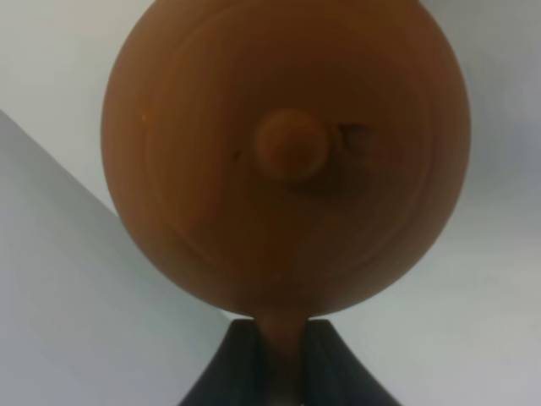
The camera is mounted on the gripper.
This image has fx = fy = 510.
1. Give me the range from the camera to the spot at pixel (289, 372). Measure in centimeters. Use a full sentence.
The z-distance from the camera to the spot at pixel (289, 372) is 10.3 centimeters.
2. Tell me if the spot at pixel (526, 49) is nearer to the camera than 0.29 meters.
Yes.
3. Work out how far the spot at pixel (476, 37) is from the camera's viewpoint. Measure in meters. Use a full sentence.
In camera coordinates, the spot at pixel (476, 37) has a depth of 0.161 meters.
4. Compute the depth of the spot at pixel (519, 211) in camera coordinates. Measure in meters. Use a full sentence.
The spot at pixel (519, 211) has a depth from the camera of 0.198 meters.
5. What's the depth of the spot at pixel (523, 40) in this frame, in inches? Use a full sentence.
Measured from the camera, the spot at pixel (523, 40) is 6.1 inches away.
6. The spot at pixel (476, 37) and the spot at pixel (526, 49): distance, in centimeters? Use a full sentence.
The straight-line distance between the spot at pixel (476, 37) and the spot at pixel (526, 49) is 1.5 centimeters.
